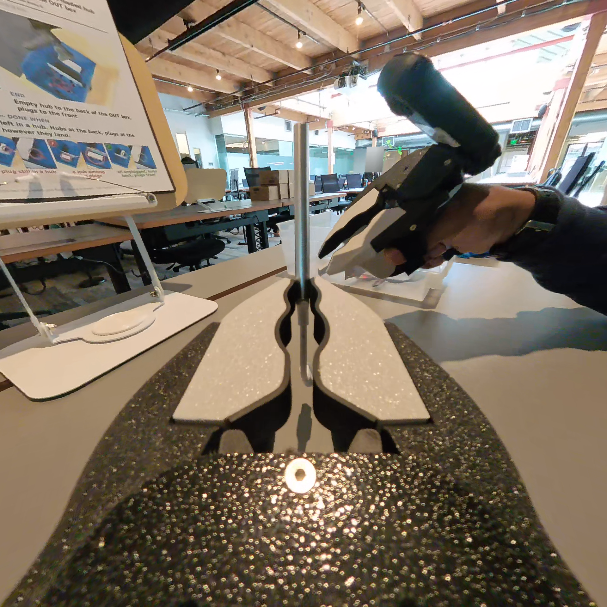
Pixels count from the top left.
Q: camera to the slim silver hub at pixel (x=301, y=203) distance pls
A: 123 mm
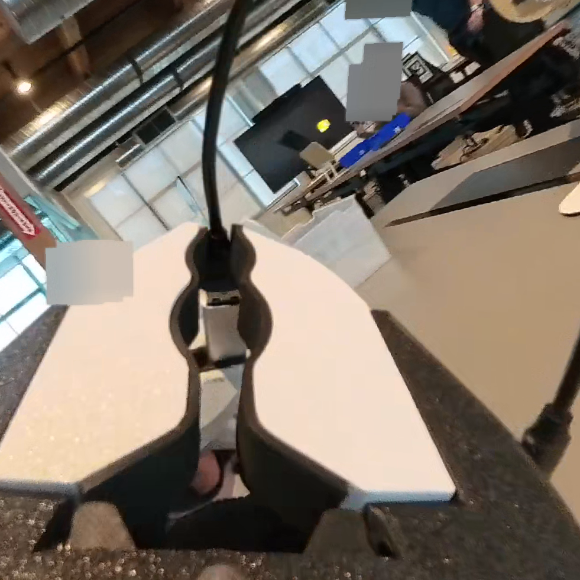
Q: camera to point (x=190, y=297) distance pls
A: 100 mm
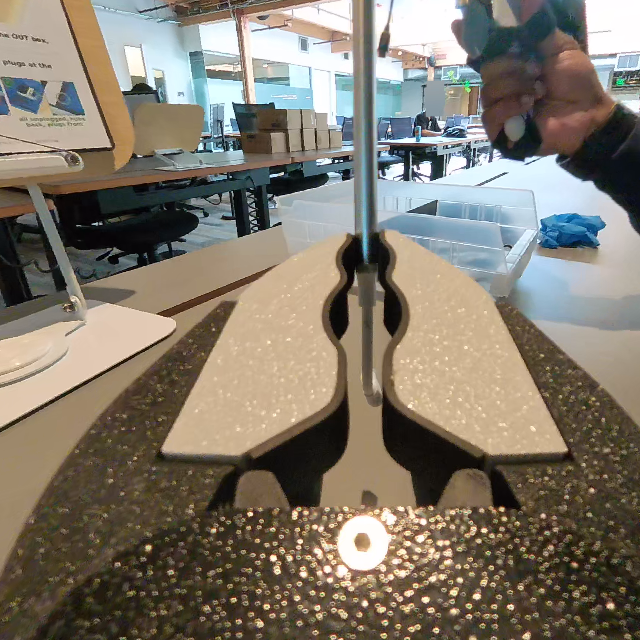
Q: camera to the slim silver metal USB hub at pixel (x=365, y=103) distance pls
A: 116 mm
